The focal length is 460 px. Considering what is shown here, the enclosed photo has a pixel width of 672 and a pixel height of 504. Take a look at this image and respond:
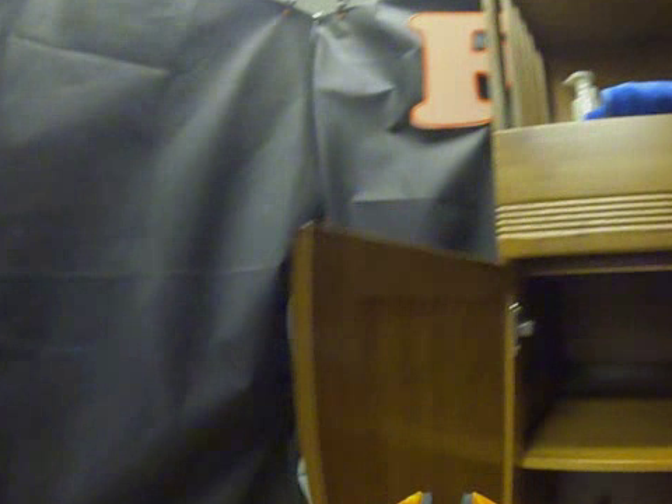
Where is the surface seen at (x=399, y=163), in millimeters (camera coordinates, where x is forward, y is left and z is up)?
(817, -113, 189)

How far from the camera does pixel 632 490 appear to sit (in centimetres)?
53.3

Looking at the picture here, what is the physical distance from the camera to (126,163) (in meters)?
0.569

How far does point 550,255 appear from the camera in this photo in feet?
1.163

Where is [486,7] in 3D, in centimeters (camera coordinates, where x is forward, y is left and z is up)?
(48.1, -16.9, 36.8)

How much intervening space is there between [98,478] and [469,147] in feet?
2.719

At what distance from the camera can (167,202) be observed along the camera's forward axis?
0.606 metres

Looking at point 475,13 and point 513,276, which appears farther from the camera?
point 475,13

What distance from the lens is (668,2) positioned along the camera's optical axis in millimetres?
479

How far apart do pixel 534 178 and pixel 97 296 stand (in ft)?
1.729

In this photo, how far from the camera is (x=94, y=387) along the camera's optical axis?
48.6 cm

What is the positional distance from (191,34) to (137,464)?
73.9 cm

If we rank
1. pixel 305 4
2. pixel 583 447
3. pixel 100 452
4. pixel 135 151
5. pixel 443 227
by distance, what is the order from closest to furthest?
pixel 583 447, pixel 100 452, pixel 135 151, pixel 443 227, pixel 305 4

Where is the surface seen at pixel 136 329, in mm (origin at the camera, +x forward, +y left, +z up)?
(544, 269, -106)

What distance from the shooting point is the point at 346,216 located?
0.808 metres

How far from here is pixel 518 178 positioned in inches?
14.99

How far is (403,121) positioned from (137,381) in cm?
69.6

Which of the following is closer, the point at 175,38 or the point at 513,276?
the point at 513,276

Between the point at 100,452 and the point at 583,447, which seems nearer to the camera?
the point at 583,447

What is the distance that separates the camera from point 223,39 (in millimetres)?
715

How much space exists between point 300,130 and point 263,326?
41.2 centimetres

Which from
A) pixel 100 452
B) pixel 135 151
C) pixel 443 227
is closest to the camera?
pixel 100 452

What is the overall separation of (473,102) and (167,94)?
0.553 meters
